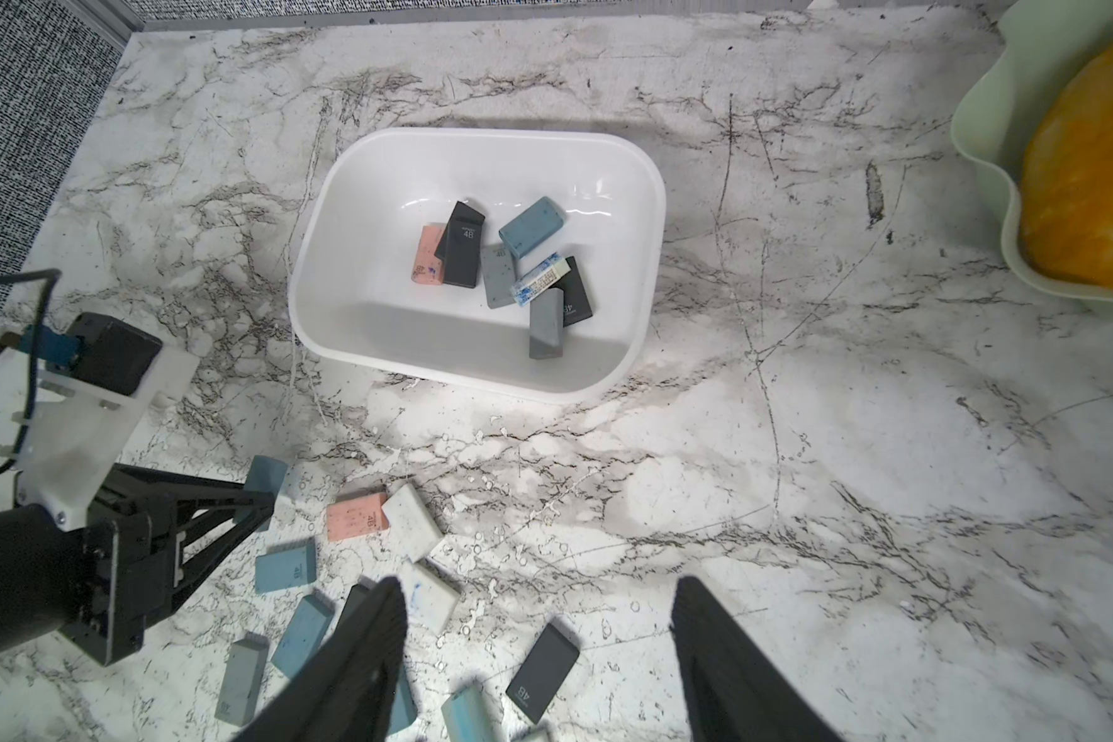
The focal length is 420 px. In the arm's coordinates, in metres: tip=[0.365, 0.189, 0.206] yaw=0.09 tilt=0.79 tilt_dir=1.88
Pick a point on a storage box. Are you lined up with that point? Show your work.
Storage box: at (476, 134)
Where the gripper would land, going straight down: (605, 543)
Error right in the picture ≈ -0.075 m
Error up in the picture ≈ 0.249 m
Picture right, in the arm's axes = (cos(yaw), sin(yaw)) = (cos(0.09), sin(0.09)) = (0.996, 0.090)
Picture up, in the arm's axes = (-sin(yaw), cos(yaw)) = (-0.090, 0.996)
Move = error right × picture right + error up × picture up = -0.075 × (0.996, 0.090) + 0.249 × (-0.090, 0.996) = (-0.097, 0.241) m
Target = tip + move = (0.365, 0.189) + (-0.097, 0.241) = (0.268, 0.430) m
Distance to move = √((-0.097)² + 0.241²) = 0.260 m
Lined up (within 0.02 m)? 0.260 ≥ 0.02, so no
